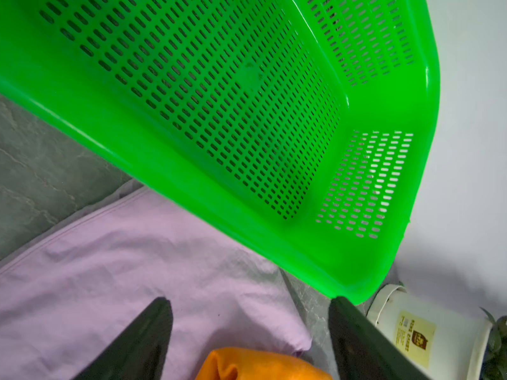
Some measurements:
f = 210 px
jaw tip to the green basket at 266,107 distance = 18.8 cm
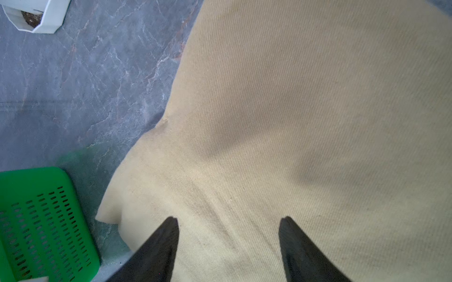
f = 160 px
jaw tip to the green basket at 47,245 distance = 30.3 cm
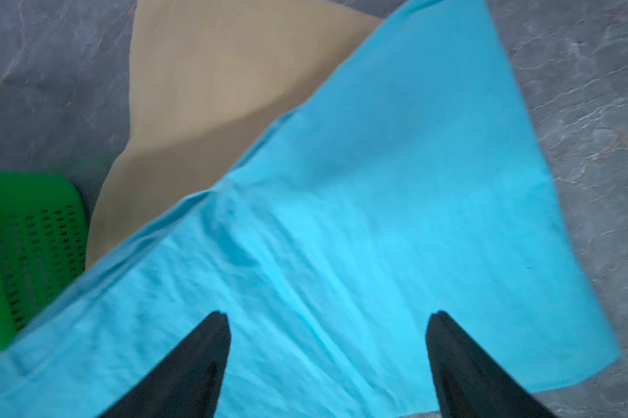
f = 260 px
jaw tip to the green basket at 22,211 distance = 31.4 cm
